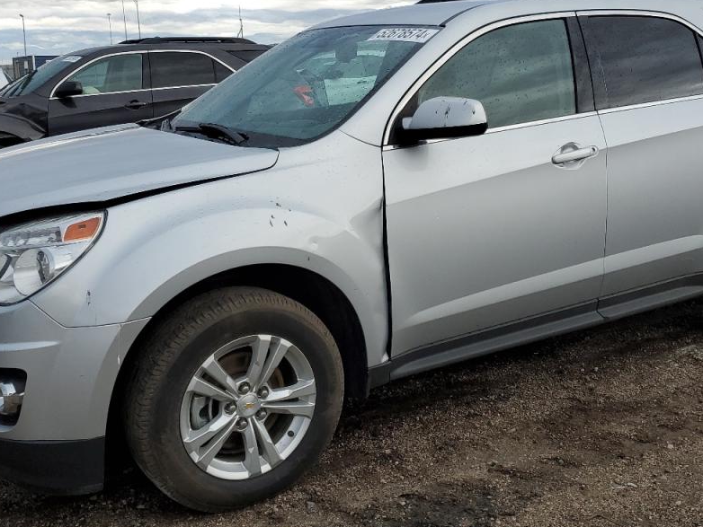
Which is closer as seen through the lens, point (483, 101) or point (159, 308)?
point (159, 308)

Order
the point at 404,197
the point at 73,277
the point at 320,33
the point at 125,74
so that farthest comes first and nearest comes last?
the point at 125,74, the point at 320,33, the point at 404,197, the point at 73,277

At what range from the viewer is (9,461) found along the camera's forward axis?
2.97 metres

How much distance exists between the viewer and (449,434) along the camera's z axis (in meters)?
3.89

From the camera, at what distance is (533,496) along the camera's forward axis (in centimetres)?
331

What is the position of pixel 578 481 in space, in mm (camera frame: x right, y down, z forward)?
(848, 815, 3414)

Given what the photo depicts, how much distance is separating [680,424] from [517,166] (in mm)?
1323

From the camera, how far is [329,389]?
333 centimetres

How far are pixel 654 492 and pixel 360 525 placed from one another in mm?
1081

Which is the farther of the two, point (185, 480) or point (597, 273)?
point (597, 273)

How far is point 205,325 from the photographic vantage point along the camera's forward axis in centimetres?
300

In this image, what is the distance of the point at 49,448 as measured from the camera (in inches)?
116

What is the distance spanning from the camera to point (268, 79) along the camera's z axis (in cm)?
417

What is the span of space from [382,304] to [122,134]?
4.68ft

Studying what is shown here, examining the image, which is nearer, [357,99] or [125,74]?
[357,99]

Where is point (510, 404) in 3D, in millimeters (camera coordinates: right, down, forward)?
(729, 647, 4197)

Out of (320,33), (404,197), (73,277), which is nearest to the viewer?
(73,277)

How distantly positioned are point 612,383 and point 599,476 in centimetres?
103

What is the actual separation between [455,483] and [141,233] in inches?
58.7

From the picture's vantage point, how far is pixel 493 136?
12.1 ft

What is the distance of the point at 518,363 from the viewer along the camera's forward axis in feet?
15.5

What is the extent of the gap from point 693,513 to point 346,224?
1571 millimetres

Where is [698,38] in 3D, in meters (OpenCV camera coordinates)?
(1.73, -1.12, 4.48)
